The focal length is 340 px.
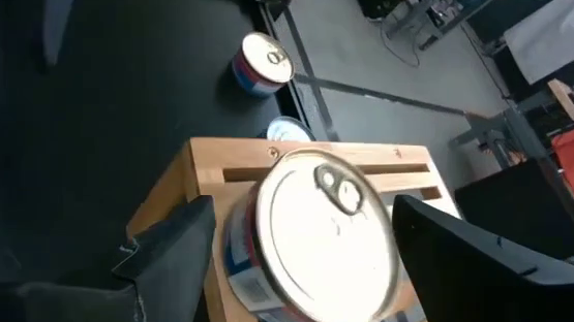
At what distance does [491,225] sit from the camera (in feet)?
6.90

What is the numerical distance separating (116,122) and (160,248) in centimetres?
31.8

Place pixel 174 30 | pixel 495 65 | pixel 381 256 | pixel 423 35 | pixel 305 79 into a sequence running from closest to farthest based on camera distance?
1. pixel 381 256
2. pixel 174 30
3. pixel 305 79
4. pixel 423 35
5. pixel 495 65

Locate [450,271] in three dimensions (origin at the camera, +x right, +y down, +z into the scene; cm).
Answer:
(3.8, 2.6, 7.8)

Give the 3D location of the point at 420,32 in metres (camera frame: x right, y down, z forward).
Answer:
(1.335, -1.291, 3.387)

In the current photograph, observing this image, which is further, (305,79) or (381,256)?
(305,79)

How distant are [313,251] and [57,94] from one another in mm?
310

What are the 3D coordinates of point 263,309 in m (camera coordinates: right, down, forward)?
(-0.011, 0.066, 0.151)

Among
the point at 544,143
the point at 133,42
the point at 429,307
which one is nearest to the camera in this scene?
the point at 429,307

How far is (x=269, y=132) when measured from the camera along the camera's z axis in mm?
433

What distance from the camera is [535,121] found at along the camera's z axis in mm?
2442

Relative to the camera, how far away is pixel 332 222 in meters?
0.16

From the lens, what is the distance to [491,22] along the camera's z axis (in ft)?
13.07

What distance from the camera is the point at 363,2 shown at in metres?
2.93

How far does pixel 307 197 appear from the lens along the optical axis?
15.7cm

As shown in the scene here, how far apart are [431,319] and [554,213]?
2.34 metres

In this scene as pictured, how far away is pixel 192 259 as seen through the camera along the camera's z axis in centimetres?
8.3

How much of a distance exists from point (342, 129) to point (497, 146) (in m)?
1.38

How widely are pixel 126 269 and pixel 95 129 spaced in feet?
1.03

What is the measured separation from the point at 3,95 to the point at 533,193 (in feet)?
7.94

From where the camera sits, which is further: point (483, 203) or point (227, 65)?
point (483, 203)

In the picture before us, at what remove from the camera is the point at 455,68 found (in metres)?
3.67

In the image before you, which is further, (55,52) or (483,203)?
(483,203)
